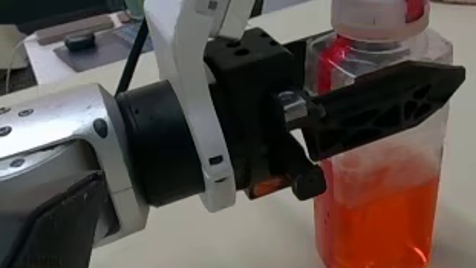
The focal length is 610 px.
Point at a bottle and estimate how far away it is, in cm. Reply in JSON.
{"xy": [374, 216], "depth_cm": 28.5}
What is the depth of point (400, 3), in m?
0.227
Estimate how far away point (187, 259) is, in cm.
34.5
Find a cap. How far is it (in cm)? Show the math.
Location: (381, 3)
Endpoints: (332, 3), (429, 3)
Size in pixels = 429 - 332 = 97 px
True size: about 3.7 cm
Distance from the camera = focal length * true size / size in pixels = 610 * 3.7 / 97 = 23.3 cm
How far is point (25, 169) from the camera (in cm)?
20.2
